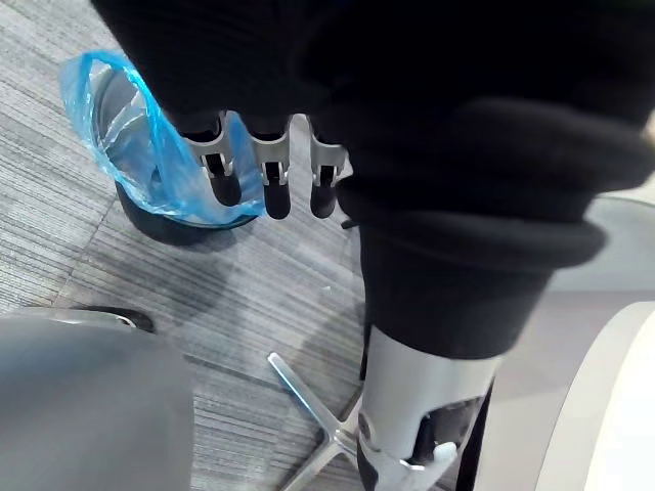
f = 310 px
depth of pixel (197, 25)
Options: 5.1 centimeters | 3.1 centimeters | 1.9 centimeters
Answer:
5.1 centimeters
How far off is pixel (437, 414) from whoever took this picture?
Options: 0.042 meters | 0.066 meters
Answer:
0.066 meters
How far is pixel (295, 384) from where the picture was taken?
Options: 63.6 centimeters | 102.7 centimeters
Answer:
63.6 centimeters
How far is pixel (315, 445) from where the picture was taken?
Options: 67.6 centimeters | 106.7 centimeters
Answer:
67.6 centimeters
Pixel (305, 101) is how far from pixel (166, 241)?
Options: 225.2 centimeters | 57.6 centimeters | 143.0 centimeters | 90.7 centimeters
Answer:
57.6 centimeters
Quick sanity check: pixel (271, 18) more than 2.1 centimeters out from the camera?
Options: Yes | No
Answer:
Yes
